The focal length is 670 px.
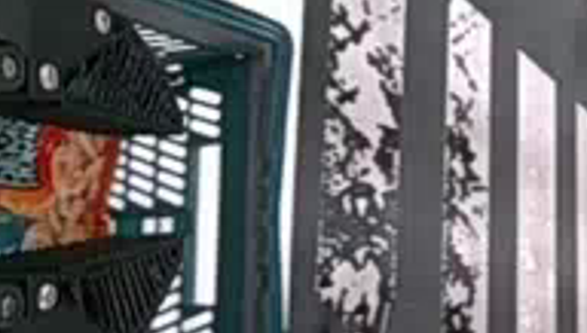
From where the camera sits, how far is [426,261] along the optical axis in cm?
226.9

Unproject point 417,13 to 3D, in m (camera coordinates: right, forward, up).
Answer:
(0.445, 2.347, 0.546)

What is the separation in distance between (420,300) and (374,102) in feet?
2.30

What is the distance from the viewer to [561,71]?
141.98 inches

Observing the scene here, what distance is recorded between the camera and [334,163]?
1.91m

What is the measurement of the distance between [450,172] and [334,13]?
834 millimetres

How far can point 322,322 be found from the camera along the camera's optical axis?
5.958 feet

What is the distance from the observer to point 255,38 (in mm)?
339

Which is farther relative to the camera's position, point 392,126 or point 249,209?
point 392,126

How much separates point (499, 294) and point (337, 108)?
4.316 feet

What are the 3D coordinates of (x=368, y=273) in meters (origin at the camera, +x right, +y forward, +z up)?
(0.230, 1.994, -0.325)

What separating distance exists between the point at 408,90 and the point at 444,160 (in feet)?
1.10

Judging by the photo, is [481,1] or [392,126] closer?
[392,126]

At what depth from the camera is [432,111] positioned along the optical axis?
7.836 ft

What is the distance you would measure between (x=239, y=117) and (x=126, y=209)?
10.4 centimetres

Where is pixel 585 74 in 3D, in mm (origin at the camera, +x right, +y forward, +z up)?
(1856, 4019, 588)

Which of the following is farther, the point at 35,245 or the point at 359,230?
the point at 359,230

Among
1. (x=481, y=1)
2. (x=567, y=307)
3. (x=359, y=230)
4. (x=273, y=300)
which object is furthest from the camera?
(x=567, y=307)

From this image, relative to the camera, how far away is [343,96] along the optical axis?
6.472ft

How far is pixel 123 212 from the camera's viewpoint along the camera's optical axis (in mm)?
416

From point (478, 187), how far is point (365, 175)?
2.722 feet

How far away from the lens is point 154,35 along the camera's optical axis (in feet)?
1.13

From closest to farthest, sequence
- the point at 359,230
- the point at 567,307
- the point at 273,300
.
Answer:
the point at 273,300 → the point at 359,230 → the point at 567,307
